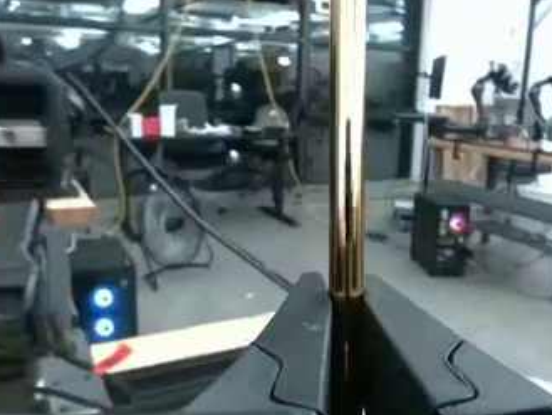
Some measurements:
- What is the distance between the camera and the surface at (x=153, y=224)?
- roughly 3.20 meters
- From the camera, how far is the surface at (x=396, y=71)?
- roughly 4.99 meters
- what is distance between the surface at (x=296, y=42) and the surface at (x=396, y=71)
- roughly 0.97 meters
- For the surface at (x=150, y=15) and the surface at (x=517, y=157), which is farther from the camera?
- the surface at (x=150, y=15)
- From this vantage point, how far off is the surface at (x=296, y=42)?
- roughly 4.93 meters
